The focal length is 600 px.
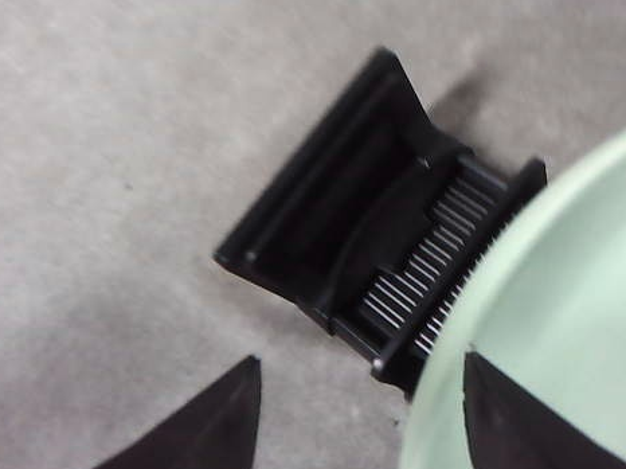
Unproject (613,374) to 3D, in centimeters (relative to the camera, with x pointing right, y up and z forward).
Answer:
(8.6, -4.0, 16.9)

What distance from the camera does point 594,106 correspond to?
294 mm

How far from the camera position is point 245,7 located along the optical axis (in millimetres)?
387

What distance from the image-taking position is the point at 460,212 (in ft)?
0.918

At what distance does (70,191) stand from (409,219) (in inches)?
9.09

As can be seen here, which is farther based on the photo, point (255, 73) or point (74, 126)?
point (74, 126)

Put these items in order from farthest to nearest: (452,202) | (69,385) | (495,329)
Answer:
(69,385), (452,202), (495,329)

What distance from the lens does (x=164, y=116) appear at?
0.387m

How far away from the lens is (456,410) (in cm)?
13.4

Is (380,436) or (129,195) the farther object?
(129,195)

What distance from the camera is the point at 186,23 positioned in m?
0.401

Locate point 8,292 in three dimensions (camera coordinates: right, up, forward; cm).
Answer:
(-18.8, -3.6, 39.3)

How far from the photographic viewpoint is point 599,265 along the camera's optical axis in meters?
0.154

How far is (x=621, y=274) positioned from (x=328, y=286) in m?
0.148

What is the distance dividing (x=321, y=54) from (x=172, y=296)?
0.165 meters

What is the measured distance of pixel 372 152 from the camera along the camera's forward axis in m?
0.265

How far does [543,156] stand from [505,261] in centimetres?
18.5
